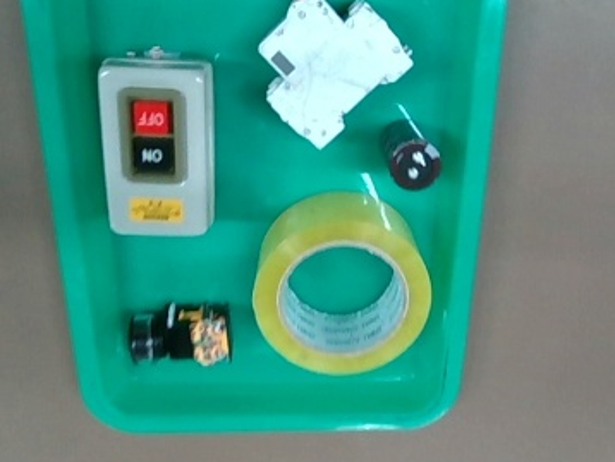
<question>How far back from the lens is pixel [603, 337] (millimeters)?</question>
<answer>Somewhere near 484 mm.</answer>
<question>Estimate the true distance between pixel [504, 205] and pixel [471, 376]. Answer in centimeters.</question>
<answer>About 13.9 cm, straight-line.</answer>
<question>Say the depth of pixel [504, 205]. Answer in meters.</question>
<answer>0.443 m, roughly.</answer>
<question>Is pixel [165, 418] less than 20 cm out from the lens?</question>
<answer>No</answer>
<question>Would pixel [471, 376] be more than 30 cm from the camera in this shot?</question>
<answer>Yes</answer>
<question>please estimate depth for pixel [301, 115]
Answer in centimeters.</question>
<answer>Estimated at 38.1 cm.</answer>
